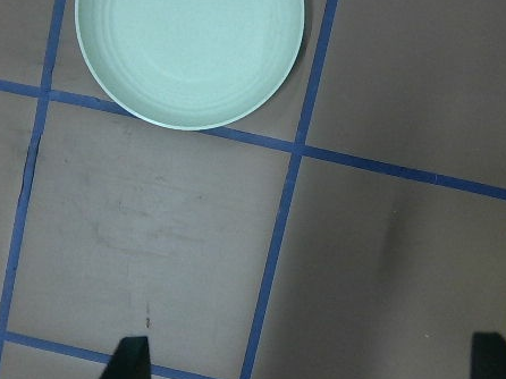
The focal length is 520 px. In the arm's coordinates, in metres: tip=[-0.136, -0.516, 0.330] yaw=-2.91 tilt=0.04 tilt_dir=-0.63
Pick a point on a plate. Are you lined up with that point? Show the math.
Plate: pixel (190, 9)
Where the gripper would land: (289, 192)
Gap right in the picture ≈ -0.090 m
Gap up in the picture ≈ 0.169 m
Picture right, in the arm's axes = (cos(yaw), sin(yaw)) = (cos(-2.91), sin(-2.91)) = (-0.973, -0.230)
Picture up, in the arm's axes = (-sin(yaw), cos(yaw)) = (0.230, -0.973)
Move = gap right × picture right + gap up × picture up = -0.090 × (-0.973, -0.230) + 0.169 × (0.230, -0.973) = (0.126, -0.144) m
Goal = tip + move = (-0.136, -0.516) + (0.126, -0.144) = (-0.010, -0.660) m
Distance to move = √(0.126² + (-0.144)²) = 0.191 m
Lined up (within 0.02 m)? 0.191 ≥ 0.02, so no
